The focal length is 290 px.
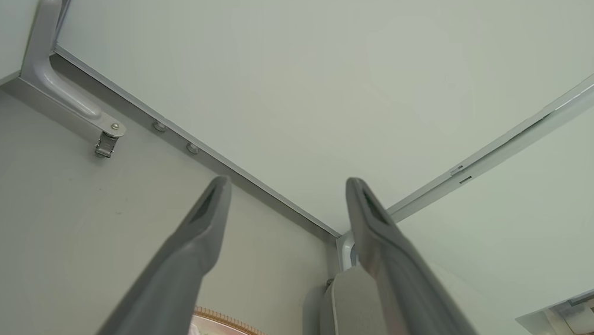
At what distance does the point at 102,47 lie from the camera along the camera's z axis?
65.0 cm

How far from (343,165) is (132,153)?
1.849ft

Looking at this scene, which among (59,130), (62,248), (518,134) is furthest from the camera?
(518,134)

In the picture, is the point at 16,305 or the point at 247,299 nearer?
the point at 16,305

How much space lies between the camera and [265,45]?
0.650 meters

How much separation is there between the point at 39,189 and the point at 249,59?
19.75 inches

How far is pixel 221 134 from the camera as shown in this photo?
30.39 inches

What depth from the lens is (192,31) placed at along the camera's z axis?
2.079 feet

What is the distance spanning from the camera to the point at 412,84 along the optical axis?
0.697 metres

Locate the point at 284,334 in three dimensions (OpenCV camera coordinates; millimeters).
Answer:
(-29, 410, 670)

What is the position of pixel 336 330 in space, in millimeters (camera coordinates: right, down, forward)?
(91, 370, 626)

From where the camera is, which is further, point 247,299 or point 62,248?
point 247,299

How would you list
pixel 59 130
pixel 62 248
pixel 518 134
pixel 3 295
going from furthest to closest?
pixel 518 134 → pixel 59 130 → pixel 62 248 → pixel 3 295

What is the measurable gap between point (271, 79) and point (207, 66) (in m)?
0.150

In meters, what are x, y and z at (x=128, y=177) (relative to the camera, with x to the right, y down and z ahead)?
(-0.400, 0.022, 0.656)

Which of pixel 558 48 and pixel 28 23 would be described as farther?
pixel 558 48

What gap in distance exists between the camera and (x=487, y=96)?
71.0 centimetres

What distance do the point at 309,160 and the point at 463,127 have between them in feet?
1.320

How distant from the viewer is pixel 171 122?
2.474 ft

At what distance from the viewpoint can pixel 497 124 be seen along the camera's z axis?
0.753 metres

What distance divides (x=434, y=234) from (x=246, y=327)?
761mm

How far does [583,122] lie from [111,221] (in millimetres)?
1142

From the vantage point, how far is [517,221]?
93.7cm
